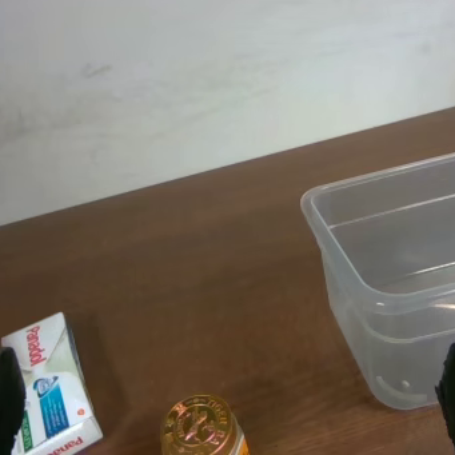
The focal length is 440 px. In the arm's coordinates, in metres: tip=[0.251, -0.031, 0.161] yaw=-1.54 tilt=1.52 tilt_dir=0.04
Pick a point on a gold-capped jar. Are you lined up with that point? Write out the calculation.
Gold-capped jar: at (200, 430)
Spot straight below the gripper: below the picture
Gap right in the picture ≈ -0.040 m
Gap up in the picture ≈ 0.071 m
Picture right, in the arm's axes = (cos(yaw), sin(yaw)) = (cos(-1.54), sin(-1.54)) = (0.031, -1.000)
Picture up, in the arm's axes = (-sin(yaw), cos(yaw)) = (1.000, 0.031)
Move = gap right × picture right + gap up × picture up = -0.040 × (0.031, -1.000) + 0.071 × (1.000, 0.031) = (0.070, 0.042) m
Goal = tip + move = (0.251, -0.031) + (0.070, 0.042) = (0.321, 0.011) m
Distance to move = √(0.070² + 0.042²) = 0.082 m
Lined up (within 0.02 m)? 0.082 ≥ 0.02, so no
